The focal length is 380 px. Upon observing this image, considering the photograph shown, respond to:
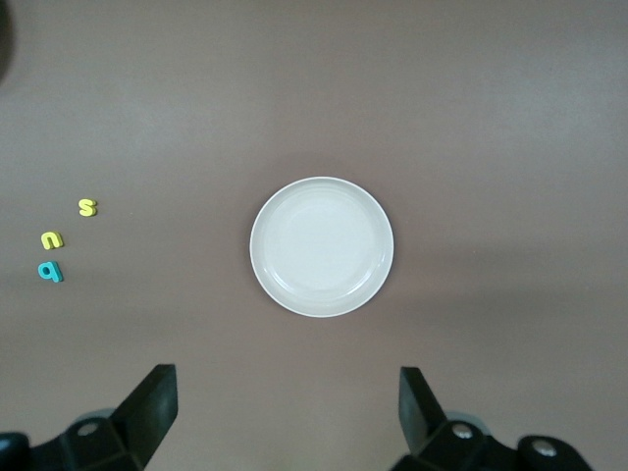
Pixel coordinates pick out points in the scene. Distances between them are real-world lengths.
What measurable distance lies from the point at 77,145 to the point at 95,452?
545 mm

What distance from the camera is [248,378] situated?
0.585m

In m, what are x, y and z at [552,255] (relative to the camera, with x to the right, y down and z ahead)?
(0.341, 0.027, 0.544)

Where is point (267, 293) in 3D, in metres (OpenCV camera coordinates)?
(-0.073, 0.084, 0.562)

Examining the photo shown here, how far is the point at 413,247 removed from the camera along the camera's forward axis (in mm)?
546

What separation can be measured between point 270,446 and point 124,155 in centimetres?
49.7

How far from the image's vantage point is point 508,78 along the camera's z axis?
50.6 centimetres

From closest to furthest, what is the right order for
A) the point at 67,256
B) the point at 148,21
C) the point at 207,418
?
the point at 148,21
the point at 67,256
the point at 207,418

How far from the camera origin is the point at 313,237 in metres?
0.543

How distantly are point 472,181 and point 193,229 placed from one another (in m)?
0.401

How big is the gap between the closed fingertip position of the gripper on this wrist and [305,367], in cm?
43.9

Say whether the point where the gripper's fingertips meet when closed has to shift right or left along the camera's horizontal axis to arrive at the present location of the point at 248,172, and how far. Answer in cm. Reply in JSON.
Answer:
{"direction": "left", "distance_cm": 8.4}

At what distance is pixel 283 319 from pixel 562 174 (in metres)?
0.449

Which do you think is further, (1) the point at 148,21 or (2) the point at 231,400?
(2) the point at 231,400

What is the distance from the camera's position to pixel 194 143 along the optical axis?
52.6cm

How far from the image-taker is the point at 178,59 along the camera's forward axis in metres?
0.507

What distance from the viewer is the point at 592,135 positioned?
0.517 meters

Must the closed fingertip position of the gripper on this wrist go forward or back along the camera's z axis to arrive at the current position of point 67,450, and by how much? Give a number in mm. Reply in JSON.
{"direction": "back", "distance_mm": 66}

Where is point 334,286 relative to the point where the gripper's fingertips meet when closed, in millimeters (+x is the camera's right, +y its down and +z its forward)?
(36, 12, 391)

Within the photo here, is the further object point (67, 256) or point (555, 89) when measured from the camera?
point (67, 256)

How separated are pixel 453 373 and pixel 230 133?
0.483 meters

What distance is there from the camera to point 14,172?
53.4 cm

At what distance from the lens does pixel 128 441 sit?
11.3 centimetres

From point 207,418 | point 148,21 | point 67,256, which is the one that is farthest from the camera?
point 207,418

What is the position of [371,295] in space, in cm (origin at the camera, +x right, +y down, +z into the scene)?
(7.7, 8.3, 53.7)

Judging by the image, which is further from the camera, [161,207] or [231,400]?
[231,400]

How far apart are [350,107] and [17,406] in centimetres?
69.0
